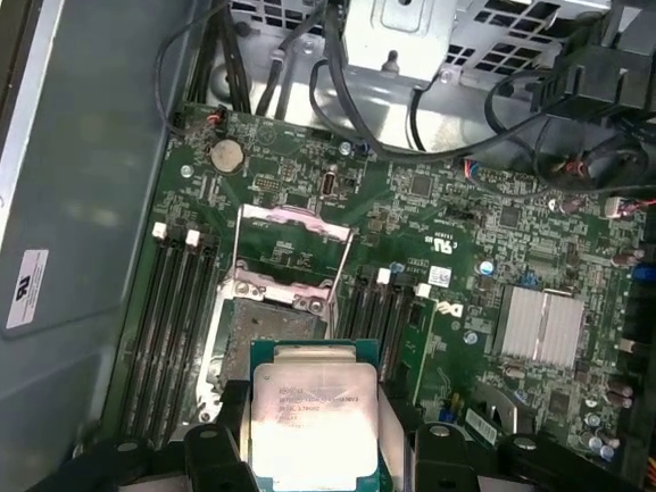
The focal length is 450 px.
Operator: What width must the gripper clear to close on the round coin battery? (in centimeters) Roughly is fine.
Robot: Approximately 2 cm.
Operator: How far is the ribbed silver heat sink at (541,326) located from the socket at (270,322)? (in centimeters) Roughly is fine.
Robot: Roughly 16 cm.
